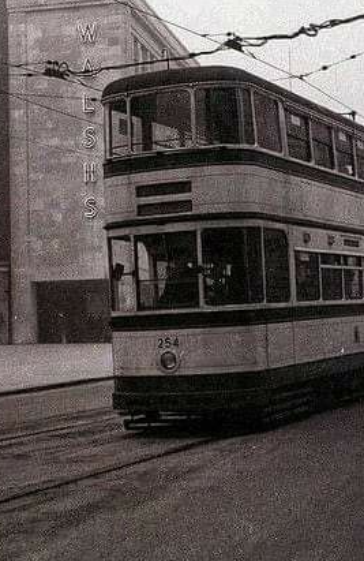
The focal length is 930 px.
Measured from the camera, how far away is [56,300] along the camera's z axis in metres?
42.8

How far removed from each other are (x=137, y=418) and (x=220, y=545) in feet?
20.5

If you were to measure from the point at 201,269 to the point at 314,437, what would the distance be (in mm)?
2424

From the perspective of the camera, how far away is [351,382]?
15.2m

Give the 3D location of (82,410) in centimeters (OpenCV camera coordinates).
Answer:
(-165, 214, 1540)

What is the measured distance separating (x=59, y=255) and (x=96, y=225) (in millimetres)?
2211

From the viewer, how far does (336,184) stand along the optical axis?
14.4 meters

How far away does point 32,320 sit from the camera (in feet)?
140

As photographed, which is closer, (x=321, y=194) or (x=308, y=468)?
(x=308, y=468)

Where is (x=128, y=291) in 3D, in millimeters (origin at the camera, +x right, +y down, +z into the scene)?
(-672, 138, 11802)

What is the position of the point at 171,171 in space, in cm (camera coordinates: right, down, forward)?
(-14, -135, 1159)

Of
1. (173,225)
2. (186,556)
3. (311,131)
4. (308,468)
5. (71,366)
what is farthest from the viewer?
(71,366)

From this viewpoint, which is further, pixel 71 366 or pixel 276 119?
pixel 71 366

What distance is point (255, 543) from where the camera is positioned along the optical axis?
19.2 feet

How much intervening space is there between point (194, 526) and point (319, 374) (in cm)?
741

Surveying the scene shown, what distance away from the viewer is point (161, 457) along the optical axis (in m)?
9.56

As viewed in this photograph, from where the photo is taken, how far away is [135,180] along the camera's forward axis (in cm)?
1174

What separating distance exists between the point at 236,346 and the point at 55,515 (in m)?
5.02

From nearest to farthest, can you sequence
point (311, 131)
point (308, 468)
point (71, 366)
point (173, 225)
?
point (308, 468), point (173, 225), point (311, 131), point (71, 366)

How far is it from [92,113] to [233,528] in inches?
1435

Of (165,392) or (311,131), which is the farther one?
(311,131)

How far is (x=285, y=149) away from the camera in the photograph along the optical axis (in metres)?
12.8

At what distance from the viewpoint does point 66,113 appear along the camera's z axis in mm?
41612
